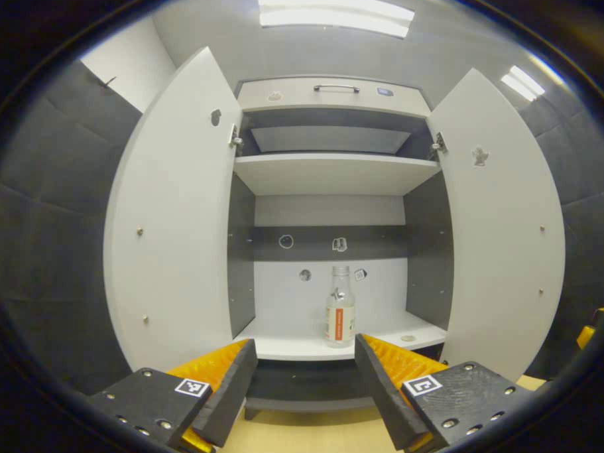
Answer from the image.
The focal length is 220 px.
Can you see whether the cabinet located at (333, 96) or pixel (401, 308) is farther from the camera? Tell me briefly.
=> That's pixel (401, 308).
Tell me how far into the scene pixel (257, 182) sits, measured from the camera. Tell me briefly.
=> It's 60.1 centimetres away.
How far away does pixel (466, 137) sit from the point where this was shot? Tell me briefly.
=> Roughly 31.0 centimetres from the viewpoint.
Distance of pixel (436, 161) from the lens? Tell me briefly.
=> 45.0 centimetres or so.
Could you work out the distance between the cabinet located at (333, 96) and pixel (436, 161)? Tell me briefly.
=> 34.4 centimetres
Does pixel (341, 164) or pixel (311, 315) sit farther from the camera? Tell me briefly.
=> Pixel (311, 315).
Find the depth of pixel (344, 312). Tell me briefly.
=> Roughly 42.0 centimetres.
